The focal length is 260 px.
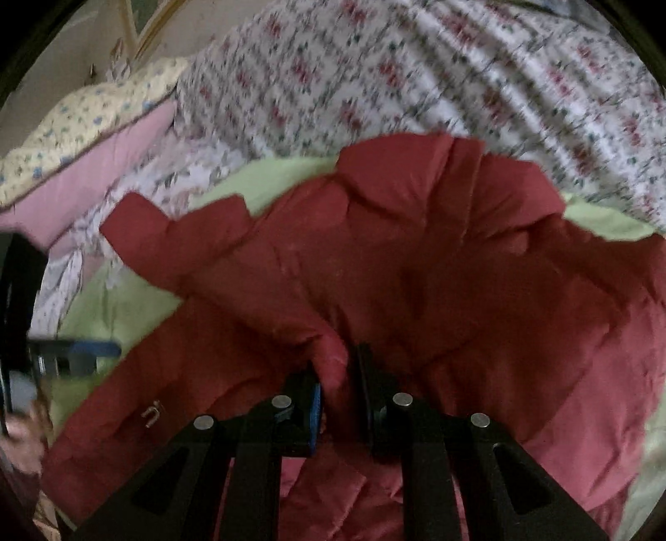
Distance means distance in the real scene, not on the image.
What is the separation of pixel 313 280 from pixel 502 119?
31.5cm

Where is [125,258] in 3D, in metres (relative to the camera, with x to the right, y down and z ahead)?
(-0.409, -0.051, 0.368)

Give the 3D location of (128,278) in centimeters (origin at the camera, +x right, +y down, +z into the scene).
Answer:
(-42.8, -1.3, 39.7)

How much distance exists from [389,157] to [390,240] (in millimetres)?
100

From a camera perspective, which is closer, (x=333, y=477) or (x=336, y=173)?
(x=333, y=477)

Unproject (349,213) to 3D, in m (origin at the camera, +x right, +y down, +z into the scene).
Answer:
(0.012, -0.076, 0.266)

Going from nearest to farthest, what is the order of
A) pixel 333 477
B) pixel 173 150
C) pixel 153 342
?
1. pixel 333 477
2. pixel 153 342
3. pixel 173 150

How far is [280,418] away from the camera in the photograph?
0.244 feet

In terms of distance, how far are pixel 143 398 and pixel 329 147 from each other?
45.3 cm

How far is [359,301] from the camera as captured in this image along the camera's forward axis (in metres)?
0.194

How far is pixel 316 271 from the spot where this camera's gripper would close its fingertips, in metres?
0.106

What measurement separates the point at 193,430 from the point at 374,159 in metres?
0.282

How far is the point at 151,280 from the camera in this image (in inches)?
13.50

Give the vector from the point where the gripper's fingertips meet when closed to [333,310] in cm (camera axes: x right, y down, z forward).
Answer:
(-0.5, -1.8, 6.3)

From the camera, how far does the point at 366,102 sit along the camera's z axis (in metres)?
0.311

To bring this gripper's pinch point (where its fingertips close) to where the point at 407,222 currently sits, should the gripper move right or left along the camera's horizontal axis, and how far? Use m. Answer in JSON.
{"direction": "right", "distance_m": 0.067}

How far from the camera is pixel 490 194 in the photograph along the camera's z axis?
0.197 metres

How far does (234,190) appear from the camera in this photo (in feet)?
1.471

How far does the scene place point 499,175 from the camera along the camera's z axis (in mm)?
194

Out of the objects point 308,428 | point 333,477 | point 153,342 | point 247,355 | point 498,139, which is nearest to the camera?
point 308,428

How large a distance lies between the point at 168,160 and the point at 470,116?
63.7cm

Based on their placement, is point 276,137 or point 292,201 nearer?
point 292,201

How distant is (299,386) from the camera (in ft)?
0.300

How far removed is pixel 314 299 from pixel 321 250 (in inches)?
2.17

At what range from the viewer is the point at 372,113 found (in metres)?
0.321

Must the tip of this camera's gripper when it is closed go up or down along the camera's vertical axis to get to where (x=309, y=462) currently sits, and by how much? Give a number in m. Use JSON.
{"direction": "down", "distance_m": 0.073}
